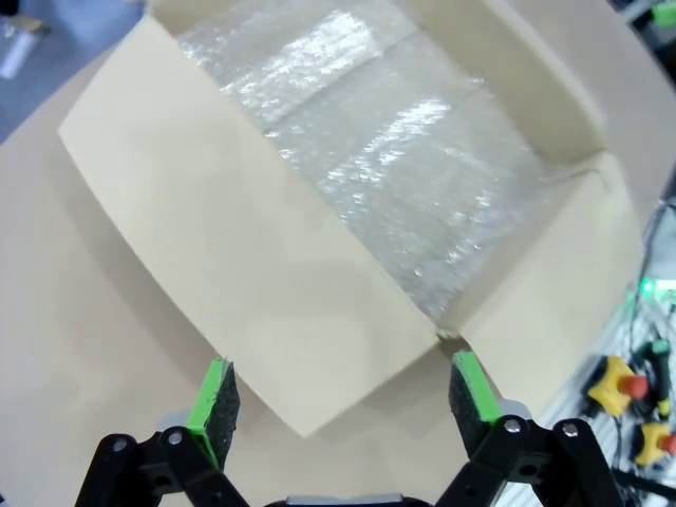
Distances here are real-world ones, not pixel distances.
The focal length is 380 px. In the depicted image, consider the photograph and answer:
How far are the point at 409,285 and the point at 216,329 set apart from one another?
0.555ft

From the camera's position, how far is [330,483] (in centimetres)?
31.0

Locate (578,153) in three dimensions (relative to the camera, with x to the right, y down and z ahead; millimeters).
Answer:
(248, -109, 329)

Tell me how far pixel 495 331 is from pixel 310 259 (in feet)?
0.445

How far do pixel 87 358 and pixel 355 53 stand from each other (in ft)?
1.273

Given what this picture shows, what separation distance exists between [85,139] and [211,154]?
12.4 cm

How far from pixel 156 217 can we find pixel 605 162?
38.0 centimetres

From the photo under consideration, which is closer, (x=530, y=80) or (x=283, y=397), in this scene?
(x=283, y=397)

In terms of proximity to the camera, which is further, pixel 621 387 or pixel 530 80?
pixel 621 387

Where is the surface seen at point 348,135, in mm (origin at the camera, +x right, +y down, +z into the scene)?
(10, -115, 343)

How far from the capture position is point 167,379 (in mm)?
297

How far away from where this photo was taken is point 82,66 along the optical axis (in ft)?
3.686

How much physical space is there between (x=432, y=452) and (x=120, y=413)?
29.3 cm

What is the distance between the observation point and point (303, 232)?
9.46 inches

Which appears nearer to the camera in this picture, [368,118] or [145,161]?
[145,161]

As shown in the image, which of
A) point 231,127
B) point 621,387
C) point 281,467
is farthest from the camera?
point 621,387

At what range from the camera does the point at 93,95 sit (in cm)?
24.8

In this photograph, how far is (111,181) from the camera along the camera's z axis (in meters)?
0.253

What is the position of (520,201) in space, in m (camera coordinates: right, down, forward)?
(0.188, -0.060, 0.361)

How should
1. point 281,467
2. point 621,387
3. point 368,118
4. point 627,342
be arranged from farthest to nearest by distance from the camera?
point 627,342
point 621,387
point 368,118
point 281,467

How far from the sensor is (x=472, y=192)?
0.357 meters

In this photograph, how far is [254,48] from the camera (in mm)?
330

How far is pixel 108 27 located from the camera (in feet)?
3.816
